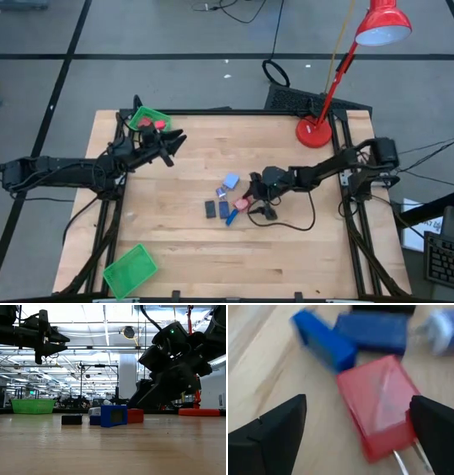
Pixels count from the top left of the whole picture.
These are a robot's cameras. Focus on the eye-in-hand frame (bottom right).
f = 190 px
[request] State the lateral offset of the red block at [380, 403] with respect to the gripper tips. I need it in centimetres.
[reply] 1.4 cm to the right
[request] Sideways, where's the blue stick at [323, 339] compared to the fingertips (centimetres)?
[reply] 2.1 cm to the left
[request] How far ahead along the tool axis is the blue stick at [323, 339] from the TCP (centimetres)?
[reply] 4.0 cm
